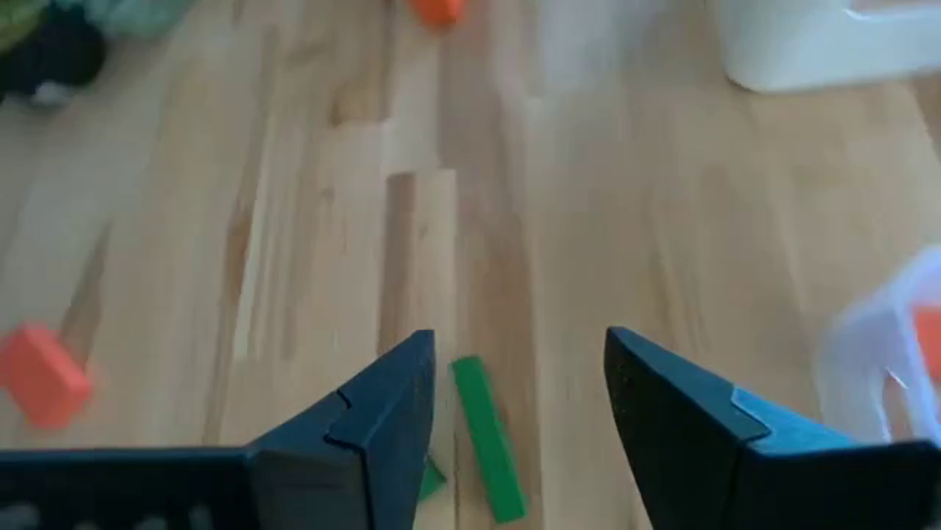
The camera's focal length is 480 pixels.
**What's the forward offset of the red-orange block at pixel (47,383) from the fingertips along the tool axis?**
Around 13.5 centimeters

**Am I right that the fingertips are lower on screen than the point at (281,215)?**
Yes

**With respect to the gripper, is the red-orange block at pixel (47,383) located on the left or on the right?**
Left

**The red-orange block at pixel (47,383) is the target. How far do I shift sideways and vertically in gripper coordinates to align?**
25.9 centimeters to the left, then 10.2 centimeters down

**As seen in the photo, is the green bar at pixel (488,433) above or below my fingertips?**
Below

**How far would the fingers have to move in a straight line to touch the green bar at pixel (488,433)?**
Around 14.1 centimeters

